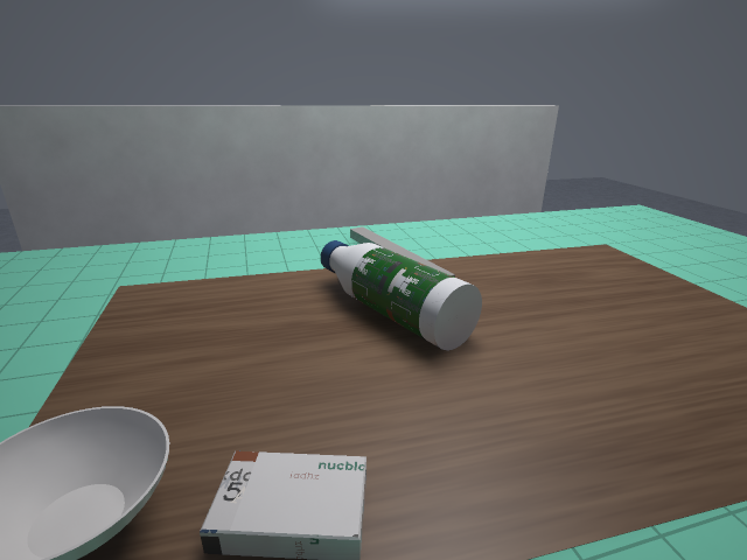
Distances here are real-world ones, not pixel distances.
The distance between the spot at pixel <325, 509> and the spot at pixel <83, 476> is 5 inches.
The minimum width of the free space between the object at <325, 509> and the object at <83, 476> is 1 inch.
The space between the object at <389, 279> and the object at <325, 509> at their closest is 4 inches.
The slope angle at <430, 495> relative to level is 0 degrees.
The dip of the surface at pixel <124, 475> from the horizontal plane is 41 degrees.
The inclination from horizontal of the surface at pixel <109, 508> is 0 degrees.
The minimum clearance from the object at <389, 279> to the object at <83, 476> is 7 inches.
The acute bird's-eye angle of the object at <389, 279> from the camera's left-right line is 51 degrees.
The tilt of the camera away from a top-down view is 66 degrees.
